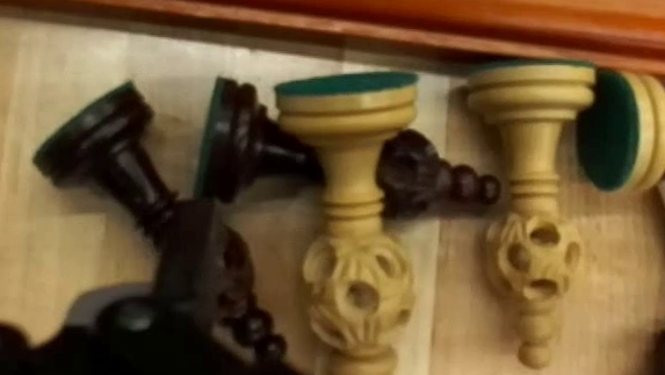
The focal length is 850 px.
So how far away from us is point (506, 336) in this picture?
[a] 9 centimeters
[b] 4 centimeters
[c] 20 centimeters

[c] 20 centimeters

At what distance from the camera does point (517, 27) appear?
[a] 9 centimeters
[b] 87 centimeters
[c] 19 centimeters
[d] 41 centimeters

[c] 19 centimeters

So how far away from us is point (186, 326) in this picture?
[a] 6 centimeters
[b] 11 centimeters

[b] 11 centimeters

Q: distance between point (559, 100) and point (176, 281)?
[a] 20 centimeters
[b] 10 centimeters
[c] 5 centimeters

[b] 10 centimeters

What is the true 3D distance from point (500, 311) to point (134, 185)?
[a] 5 centimeters
[b] 27 centimeters
[c] 16 centimeters
[d] 9 centimeters

[d] 9 centimeters

Give the depth of point (559, 100) relative to the camera.
[a] 37 centimeters
[b] 18 centimeters

[b] 18 centimeters

need distance point (517, 27) to point (186, 326)
[a] 22 centimeters
[b] 8 centimeters
[c] 16 centimeters
[d] 11 centimeters

[d] 11 centimeters

Would you say point (176, 281) or point (500, 311) is farther from the camera?
[a] point (500, 311)
[b] point (176, 281)

[a] point (500, 311)

